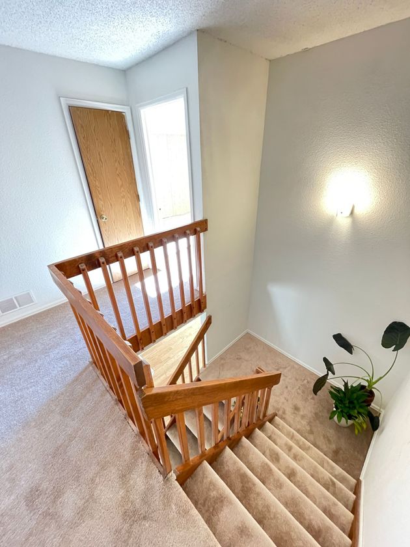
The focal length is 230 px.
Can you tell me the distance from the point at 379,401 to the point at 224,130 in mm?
3327

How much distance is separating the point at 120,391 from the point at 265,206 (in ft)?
7.79

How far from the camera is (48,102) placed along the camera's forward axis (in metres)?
2.29

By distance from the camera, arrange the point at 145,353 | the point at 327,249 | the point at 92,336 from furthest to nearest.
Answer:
the point at 145,353, the point at 327,249, the point at 92,336

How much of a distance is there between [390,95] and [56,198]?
127 inches

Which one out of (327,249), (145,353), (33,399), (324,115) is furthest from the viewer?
(145,353)

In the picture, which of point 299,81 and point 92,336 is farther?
point 299,81

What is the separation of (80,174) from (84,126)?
51 cm

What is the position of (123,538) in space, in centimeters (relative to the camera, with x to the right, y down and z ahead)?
(-36, 116, 99)

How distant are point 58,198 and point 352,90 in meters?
3.03

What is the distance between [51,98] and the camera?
229cm

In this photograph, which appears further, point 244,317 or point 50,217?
point 244,317

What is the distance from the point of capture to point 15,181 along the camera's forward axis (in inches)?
90.4

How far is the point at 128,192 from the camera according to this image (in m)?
3.11

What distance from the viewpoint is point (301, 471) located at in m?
1.83

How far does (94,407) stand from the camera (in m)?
1.54

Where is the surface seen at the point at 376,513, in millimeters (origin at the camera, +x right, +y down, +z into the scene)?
(986, 1379, 1302)

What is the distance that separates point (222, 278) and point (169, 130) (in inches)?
136

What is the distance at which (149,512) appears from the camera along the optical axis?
3.49ft

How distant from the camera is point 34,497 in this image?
116 cm

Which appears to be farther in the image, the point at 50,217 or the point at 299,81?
the point at 50,217

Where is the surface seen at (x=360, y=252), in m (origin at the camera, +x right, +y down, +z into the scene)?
(1.50, -0.20, 2.17)

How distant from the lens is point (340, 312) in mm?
2521
